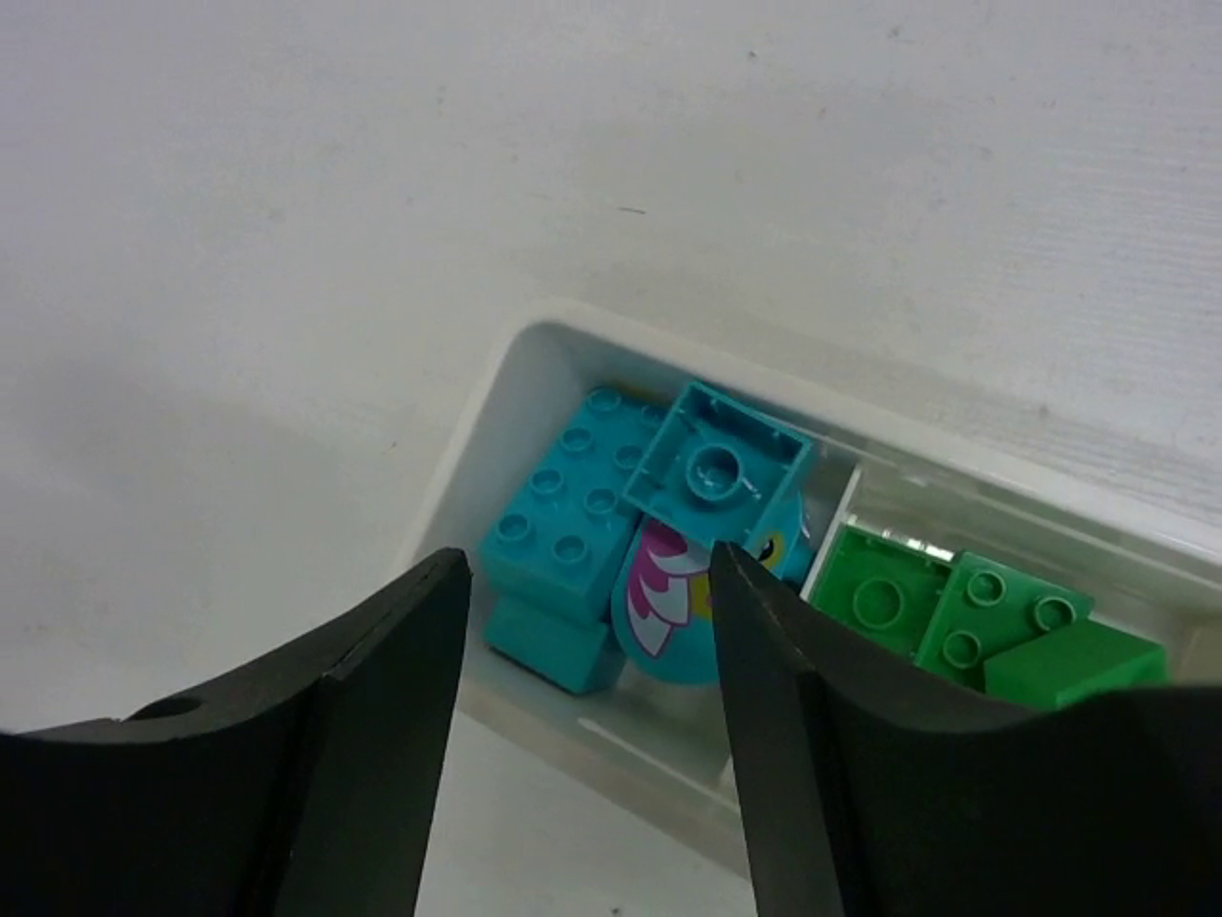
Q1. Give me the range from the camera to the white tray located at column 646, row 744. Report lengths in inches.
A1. ~7.2 in

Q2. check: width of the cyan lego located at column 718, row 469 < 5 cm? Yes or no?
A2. yes

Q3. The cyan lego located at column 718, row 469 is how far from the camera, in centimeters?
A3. ~17.0 cm

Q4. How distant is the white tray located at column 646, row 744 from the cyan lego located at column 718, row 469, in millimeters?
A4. ~70 mm

